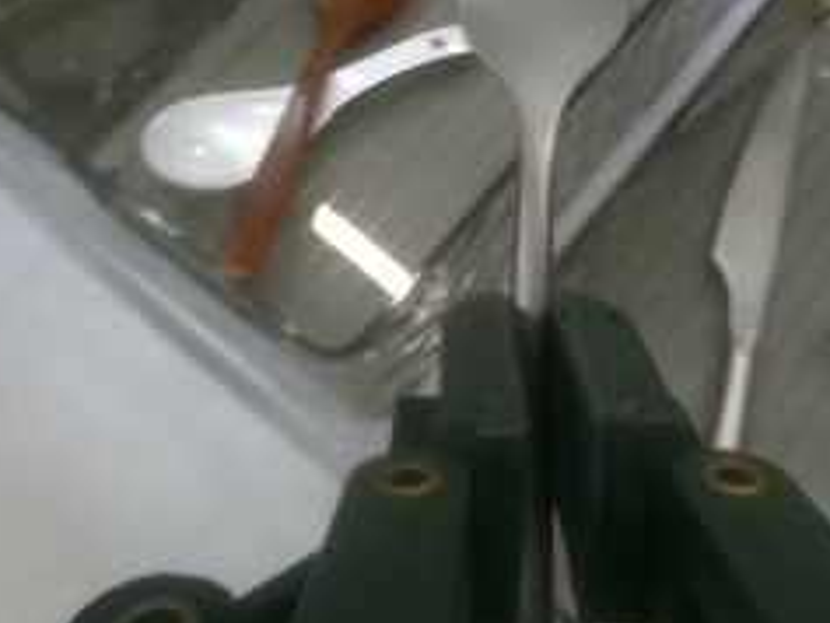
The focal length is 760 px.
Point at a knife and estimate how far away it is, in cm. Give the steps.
Location: (747, 232)
Edge pixels: (715, 238), (774, 249)
Size in the image = √((774 − 715)² + (249 − 238)²) = 60 px
Physical size ≈ 2.1 cm
Depth = focal length × physical size / size in the image = 760 × 2.1 / 60 = 26.6 cm
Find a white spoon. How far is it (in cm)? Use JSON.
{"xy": [208, 134], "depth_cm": 27.6}
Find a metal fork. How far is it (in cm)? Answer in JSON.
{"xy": [530, 1], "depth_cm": 9.2}
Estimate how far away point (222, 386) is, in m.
0.264
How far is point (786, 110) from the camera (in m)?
0.291
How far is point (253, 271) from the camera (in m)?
0.252
